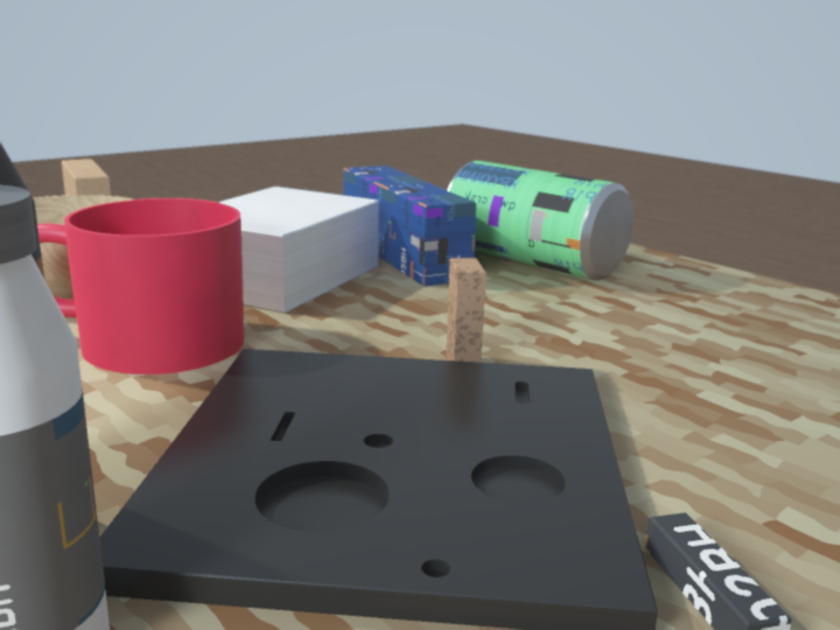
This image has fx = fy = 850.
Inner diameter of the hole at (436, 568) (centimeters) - 0.9 cm
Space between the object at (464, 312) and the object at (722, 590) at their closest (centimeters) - 15.2 cm
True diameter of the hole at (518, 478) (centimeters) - 3.4 cm
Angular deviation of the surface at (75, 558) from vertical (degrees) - 0°
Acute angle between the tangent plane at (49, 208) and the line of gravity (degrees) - 5°
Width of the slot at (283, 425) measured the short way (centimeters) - 0.5 cm
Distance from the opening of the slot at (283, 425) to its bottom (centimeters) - 0.4 cm
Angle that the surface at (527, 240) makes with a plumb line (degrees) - 14°
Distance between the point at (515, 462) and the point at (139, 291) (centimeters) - 19.3 cm
